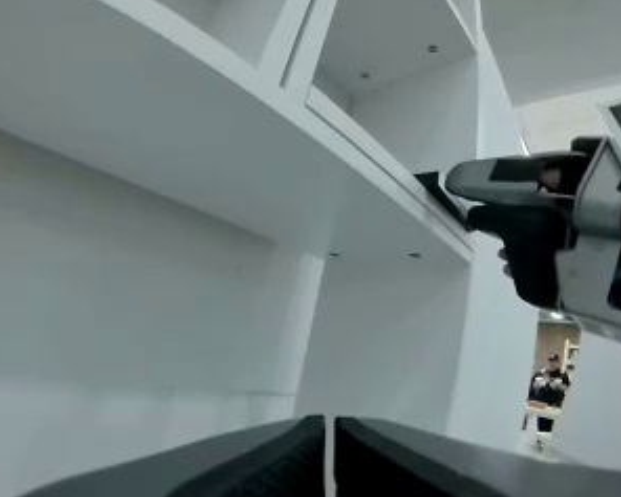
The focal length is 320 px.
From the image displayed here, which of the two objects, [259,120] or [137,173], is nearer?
[259,120]

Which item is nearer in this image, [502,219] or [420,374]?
[502,219]

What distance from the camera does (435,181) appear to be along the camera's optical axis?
255 millimetres

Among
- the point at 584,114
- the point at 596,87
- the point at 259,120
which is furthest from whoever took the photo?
the point at 584,114

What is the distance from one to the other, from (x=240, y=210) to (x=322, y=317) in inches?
8.81

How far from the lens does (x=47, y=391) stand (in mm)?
272

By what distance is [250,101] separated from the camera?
15.2cm

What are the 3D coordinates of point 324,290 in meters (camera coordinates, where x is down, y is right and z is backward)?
(0.066, 0.021, -0.495)

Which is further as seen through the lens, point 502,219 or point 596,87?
point 596,87

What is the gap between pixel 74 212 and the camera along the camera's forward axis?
30.2 cm

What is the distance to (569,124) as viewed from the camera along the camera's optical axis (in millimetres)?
4232

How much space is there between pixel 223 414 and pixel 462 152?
0.490m

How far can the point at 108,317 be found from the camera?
325 millimetres

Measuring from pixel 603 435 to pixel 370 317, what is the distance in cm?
143.6

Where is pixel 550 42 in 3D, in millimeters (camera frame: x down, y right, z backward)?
(-2930, 3288, -3296)

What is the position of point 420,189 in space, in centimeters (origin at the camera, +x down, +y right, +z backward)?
(-5.0, 9.2, -25.5)

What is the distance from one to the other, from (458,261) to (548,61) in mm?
5372

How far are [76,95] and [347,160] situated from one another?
0.177 meters

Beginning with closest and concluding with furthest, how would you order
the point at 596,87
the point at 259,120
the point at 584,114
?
the point at 259,120
the point at 596,87
the point at 584,114

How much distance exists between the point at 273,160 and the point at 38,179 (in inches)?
10.49

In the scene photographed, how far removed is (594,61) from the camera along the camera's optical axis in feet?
10.370

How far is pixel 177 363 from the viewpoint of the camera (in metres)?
0.380

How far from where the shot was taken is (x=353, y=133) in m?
0.196
